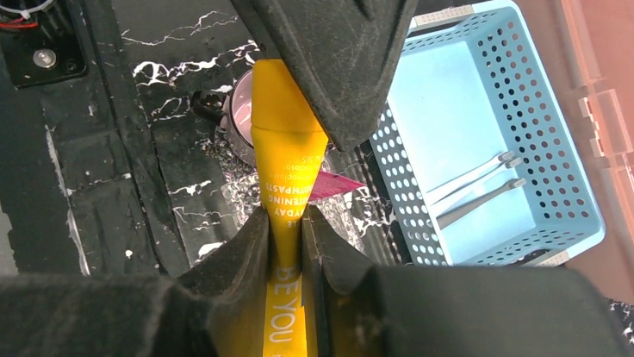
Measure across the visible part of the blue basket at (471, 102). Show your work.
Physical span ≈ 21.6 cm
Opposite edges: (384, 178), (560, 112)
Apparent span = √((560 − 384)² + (178 − 112)²) = 188 px
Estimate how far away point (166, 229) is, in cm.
38.4
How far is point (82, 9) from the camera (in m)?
0.40
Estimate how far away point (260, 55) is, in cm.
43.5
